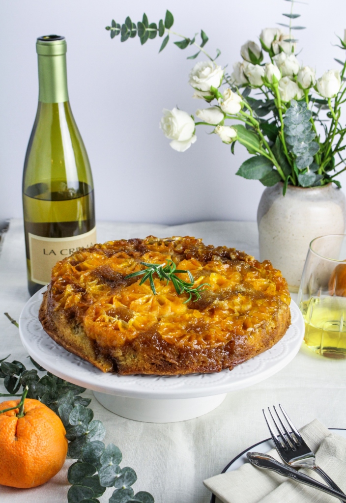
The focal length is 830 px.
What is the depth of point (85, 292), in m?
0.80
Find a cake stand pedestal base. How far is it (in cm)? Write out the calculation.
Pixel: (158, 407)
Edges: (96, 399), (217, 406)
Size in the image = sqrt((217 - 96)^2 + (406 - 399)^2) = 121 px
Actual size: about 11.7 cm
Distance = focal length * actual size / size in the image = 830 * 11.7 / 121 = 80.3 cm
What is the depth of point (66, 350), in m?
0.78
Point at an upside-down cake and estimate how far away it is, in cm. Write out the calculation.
Pixel: (164, 316)
Edges: (41, 306), (288, 310)
Size in the image = sqrt((288 - 41)^2 + (310 - 306)^2) = 247 px
Actual size: about 23.0 cm
Distance = focal length * actual size / size in the image = 830 * 23.0 / 247 = 77.3 cm
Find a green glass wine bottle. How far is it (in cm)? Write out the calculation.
Pixel: (55, 173)
Edges: (44, 284), (55, 37)
Size in the image = sqrt((55 - 44)^2 + (284 - 37)^2) = 247 px
Actual size: about 30.8 cm
Distance = focal length * actual size / size in the image = 830 * 30.8 / 247 = 103.5 cm
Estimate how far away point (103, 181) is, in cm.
125.7
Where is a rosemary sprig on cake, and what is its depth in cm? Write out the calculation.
Pixel: (169, 276)
Edges: (129, 274), (203, 289)
Size in the image = sqrt((203 - 129)^2 + (289 - 274)^2) = 76 px
Actual size: about 7.3 cm
Distance = focal length * actual size / size in the image = 830 * 7.3 / 76 = 79.7 cm
